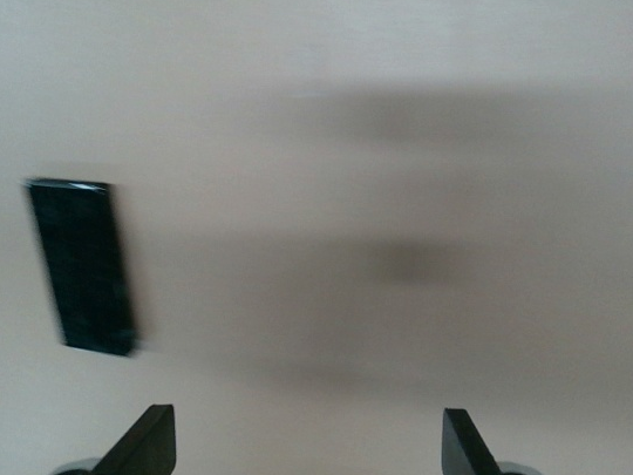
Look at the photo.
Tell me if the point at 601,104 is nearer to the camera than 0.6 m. Yes
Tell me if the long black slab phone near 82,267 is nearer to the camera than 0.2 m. No
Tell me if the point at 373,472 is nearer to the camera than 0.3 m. No
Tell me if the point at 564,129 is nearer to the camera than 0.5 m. Yes
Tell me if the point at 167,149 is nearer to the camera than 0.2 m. No
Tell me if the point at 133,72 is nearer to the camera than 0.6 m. Yes
